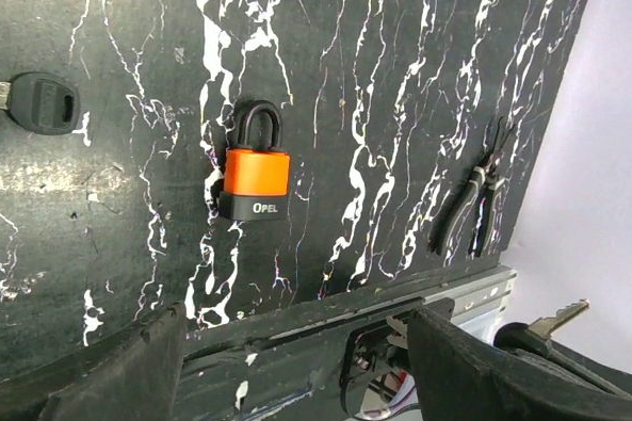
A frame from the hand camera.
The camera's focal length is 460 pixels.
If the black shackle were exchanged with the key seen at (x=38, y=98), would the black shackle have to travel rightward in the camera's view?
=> no
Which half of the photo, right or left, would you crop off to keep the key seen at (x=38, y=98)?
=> right
